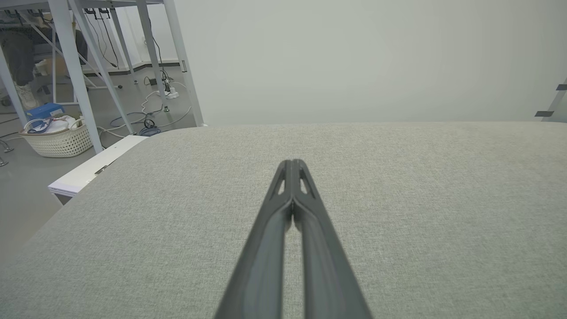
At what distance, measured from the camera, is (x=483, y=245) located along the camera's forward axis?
21.3 centimetres

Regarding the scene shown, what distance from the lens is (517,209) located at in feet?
0.802

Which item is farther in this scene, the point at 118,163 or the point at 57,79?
the point at 57,79

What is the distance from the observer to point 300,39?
60.3 centimetres

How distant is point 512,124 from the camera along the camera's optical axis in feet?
1.490

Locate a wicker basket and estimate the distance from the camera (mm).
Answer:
[56, 139], 1043 mm

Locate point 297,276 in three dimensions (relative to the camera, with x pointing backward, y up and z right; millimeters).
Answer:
(-202, -118, 14)

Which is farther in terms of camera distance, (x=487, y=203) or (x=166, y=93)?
(x=166, y=93)

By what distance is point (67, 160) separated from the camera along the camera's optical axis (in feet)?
3.613

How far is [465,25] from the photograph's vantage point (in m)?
0.560

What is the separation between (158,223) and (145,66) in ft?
9.863

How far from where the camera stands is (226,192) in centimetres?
29.4

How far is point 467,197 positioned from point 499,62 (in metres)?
0.621

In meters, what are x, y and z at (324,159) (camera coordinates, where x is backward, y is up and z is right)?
(-0.344, -0.013, 0.066)

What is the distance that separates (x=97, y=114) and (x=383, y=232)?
7.097 feet

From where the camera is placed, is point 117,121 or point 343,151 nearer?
point 343,151

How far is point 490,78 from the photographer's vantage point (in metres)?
0.631

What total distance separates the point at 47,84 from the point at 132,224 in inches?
105.66
